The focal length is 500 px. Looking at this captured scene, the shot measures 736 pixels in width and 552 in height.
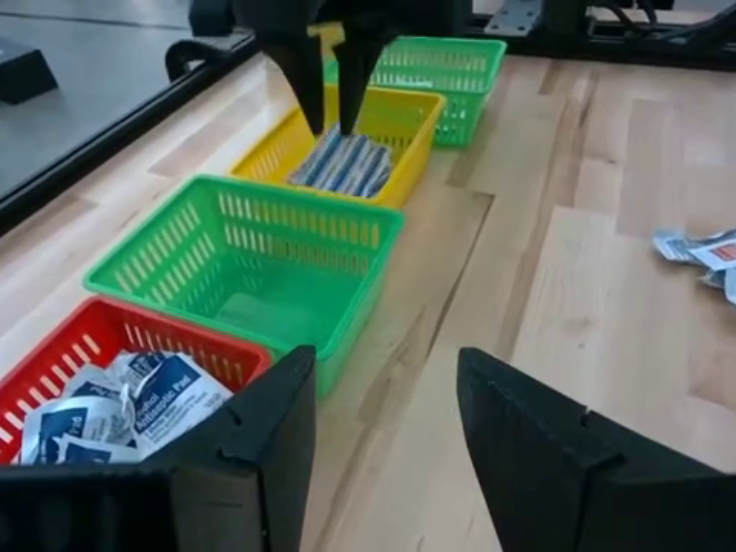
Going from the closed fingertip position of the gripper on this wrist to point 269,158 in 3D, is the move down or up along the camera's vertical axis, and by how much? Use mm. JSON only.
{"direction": "up", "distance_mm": 107}

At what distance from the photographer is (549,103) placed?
1.623 ft

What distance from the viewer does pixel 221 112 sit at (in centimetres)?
52.8

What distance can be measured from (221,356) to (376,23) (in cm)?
22.6

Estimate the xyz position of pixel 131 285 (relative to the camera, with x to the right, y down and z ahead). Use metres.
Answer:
(-0.142, 0.006, 0.289)

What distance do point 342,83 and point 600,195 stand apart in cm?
21.1

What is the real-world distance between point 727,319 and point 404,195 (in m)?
0.22

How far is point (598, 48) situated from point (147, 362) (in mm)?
560

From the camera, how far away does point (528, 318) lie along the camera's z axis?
11.89 inches

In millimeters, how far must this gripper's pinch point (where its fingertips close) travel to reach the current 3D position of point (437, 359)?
180

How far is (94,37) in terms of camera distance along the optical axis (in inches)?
136.94

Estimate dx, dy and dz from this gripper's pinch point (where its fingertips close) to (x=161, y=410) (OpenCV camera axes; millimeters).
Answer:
(-95, 38, 101)

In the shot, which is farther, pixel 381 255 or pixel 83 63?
pixel 83 63

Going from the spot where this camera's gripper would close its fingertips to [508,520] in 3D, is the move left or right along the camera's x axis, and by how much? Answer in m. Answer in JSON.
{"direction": "right", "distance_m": 0.018}

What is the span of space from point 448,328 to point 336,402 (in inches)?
3.22

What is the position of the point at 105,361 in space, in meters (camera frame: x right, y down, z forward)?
(-0.142, 0.046, 0.259)

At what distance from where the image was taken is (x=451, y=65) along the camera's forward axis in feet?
1.60

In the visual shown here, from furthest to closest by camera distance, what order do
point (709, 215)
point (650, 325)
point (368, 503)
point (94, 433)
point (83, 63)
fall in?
point (83, 63) → point (709, 215) → point (650, 325) → point (368, 503) → point (94, 433)

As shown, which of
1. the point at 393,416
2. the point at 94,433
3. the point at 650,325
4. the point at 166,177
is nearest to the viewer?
the point at 94,433

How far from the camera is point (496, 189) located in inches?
15.71

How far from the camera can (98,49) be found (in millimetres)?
3297

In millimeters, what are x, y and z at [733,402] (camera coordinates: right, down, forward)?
(183, 64, 255)

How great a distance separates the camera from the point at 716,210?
364 millimetres

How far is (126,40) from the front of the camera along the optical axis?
3393 millimetres

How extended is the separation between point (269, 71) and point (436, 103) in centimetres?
29.0

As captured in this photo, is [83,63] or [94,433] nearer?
[94,433]

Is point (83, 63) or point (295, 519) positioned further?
point (83, 63)
